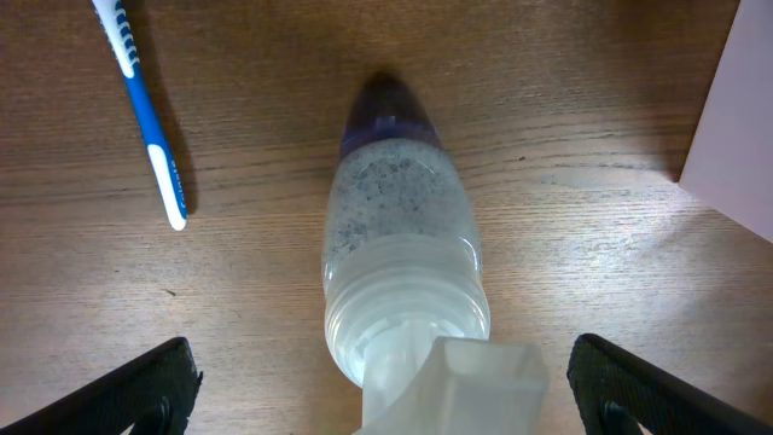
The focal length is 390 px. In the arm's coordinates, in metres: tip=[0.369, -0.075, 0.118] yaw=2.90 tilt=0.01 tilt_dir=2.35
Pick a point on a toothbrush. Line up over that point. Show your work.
Toothbrush: pixel (162, 162)
Spot straight below the gripper: (383, 338)
Offset right in the image: about -0.109 m
Offset up in the image: about 0.010 m
Image right, in the arm's axes = (cos(yaw), sin(yaw)) = (cos(2.90), sin(2.90)) = (-0.971, 0.239)
Image up, in the arm's axes = (-sin(yaw), cos(yaw)) = (-0.239, -0.971)
Move = offset right * image right + offset up * image up = -0.109 * (-0.971, 0.239) + 0.010 * (-0.239, -0.971) = (0.103, -0.036) m
Target = tip + move = (0.369, -0.075) + (0.103, -0.036) = (0.472, -0.111) m
Length of the move = sqrt(0.103^2 + (-0.036)^2) = 0.109 m
Already lined up (within 0.02 m)? 0.109 >= 0.02, so no
